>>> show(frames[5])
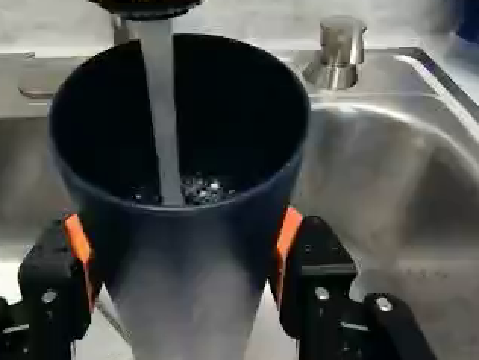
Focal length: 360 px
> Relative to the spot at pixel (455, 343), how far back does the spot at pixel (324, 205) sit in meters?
0.106 m
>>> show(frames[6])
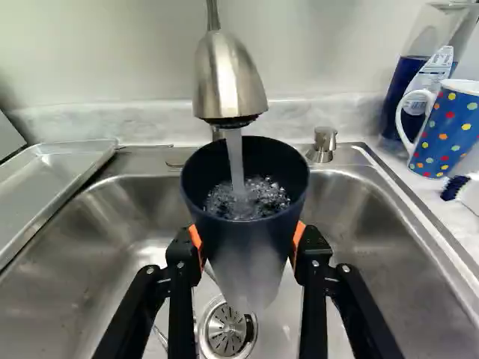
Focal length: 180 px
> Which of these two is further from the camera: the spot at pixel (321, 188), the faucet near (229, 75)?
the spot at pixel (321, 188)
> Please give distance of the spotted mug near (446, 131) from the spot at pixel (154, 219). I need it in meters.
0.566 m
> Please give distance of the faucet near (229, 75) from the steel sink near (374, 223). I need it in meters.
0.333 m
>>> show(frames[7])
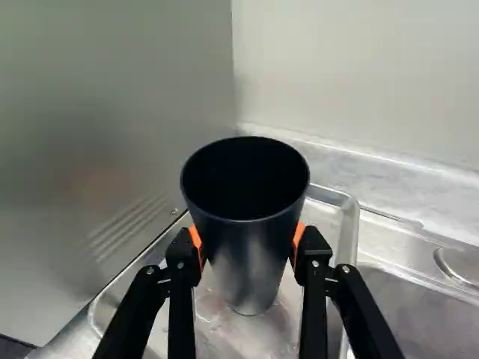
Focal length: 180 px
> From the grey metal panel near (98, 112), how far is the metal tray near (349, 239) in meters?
0.310 m
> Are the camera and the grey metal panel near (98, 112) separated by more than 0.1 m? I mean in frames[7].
yes
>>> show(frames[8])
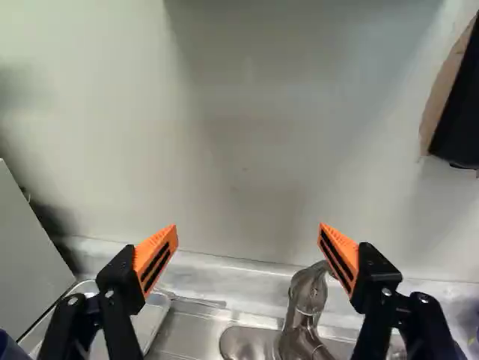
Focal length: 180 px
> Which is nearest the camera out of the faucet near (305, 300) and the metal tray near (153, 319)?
the faucet
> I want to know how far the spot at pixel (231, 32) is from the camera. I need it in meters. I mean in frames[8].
0.211 m
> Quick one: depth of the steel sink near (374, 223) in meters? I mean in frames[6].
0.306 m
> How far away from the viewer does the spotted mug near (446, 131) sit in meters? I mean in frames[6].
0.259 m
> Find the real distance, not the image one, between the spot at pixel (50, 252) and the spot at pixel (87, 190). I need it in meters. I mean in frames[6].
0.112 m
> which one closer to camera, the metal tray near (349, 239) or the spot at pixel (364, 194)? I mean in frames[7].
the metal tray near (349, 239)
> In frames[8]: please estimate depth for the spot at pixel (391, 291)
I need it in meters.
0.102 m
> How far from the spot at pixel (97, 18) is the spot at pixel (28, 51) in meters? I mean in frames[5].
0.098 m
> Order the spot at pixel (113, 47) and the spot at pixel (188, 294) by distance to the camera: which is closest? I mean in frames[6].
the spot at pixel (188, 294)
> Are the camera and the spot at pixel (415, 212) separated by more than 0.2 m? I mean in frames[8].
yes
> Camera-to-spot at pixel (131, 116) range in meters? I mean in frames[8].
0.278 m
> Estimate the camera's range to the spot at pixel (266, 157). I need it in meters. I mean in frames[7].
0.145 m
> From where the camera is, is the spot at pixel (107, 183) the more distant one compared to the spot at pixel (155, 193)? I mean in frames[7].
no
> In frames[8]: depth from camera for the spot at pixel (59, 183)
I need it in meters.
0.366 m
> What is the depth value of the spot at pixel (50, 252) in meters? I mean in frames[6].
0.272 m
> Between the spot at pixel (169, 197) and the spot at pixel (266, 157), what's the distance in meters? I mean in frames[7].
0.152 m
